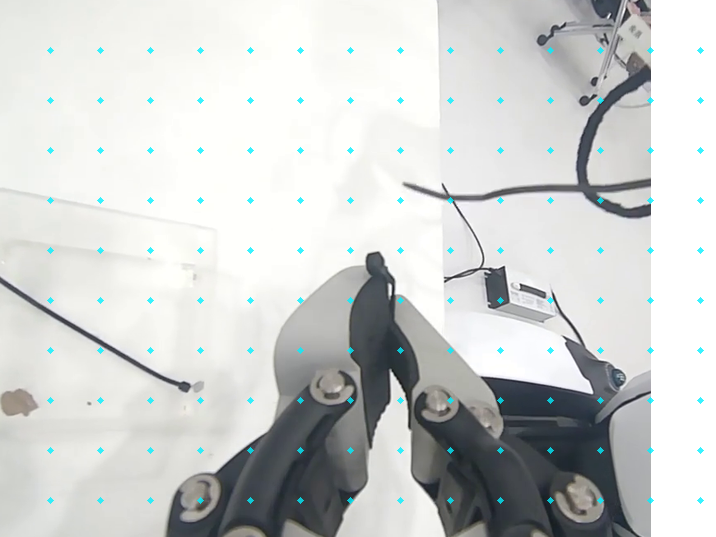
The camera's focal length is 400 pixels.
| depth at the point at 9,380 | 7.2 in |
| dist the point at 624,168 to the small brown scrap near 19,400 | 121.5 in |
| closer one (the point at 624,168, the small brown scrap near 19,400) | the small brown scrap near 19,400 |
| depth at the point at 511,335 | 28.0 in |
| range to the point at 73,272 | 8.3 in |
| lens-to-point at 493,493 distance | 2.5 in |
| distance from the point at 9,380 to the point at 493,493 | 8.1 in |
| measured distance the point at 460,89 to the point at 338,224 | 68.7 in |
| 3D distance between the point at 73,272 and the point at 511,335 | 27.8 in |
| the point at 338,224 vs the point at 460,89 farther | the point at 460,89 |
